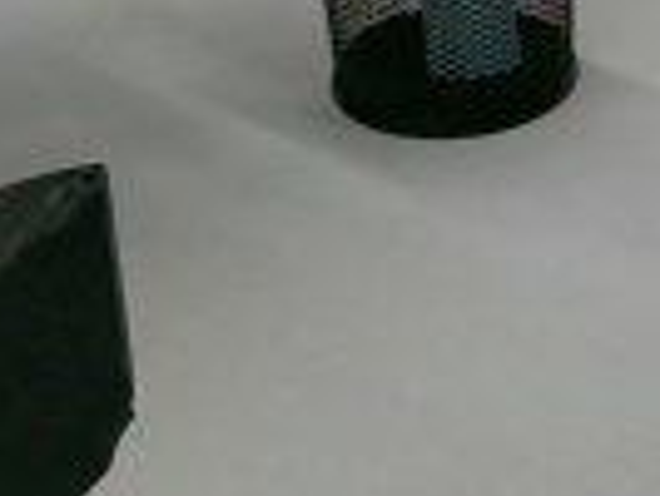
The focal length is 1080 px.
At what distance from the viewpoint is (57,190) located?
8.9cm

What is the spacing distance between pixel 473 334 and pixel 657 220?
0.07 metres

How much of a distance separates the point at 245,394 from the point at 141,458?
1.02 inches

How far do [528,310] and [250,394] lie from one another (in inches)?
2.69

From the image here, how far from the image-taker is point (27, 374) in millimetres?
83

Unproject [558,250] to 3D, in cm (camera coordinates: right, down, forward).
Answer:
(6.0, 0.1, 28.1)

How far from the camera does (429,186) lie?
0.31 metres

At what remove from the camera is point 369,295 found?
278mm

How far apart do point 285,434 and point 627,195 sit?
0.387ft

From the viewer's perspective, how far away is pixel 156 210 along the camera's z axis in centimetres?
32.3

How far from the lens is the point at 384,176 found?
32.1 centimetres

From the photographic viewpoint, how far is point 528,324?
260 millimetres

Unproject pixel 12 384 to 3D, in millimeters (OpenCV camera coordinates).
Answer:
(-22, 9, 82)

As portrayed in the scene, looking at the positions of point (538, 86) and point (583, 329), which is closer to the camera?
point (583, 329)

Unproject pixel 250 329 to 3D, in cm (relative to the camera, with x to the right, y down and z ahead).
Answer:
(-1.8, 1.9, 27.5)

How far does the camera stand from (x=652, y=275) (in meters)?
0.27

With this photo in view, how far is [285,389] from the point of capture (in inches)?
10.09

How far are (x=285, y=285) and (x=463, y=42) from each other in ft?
0.30

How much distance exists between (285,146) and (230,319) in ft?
0.27
